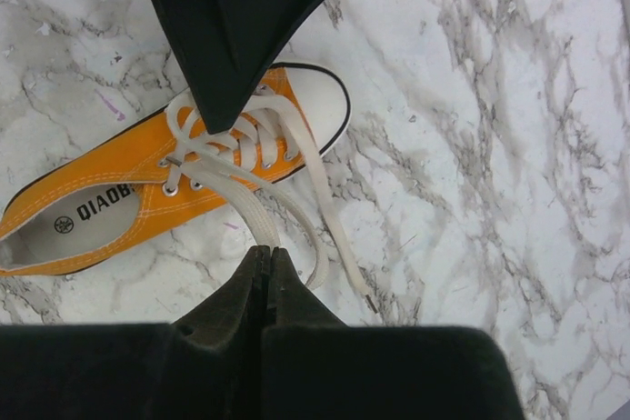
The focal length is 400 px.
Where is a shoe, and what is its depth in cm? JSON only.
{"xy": [118, 195], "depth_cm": 26.7}
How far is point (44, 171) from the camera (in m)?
0.266
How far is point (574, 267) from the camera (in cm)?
44.1
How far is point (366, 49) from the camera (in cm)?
32.9
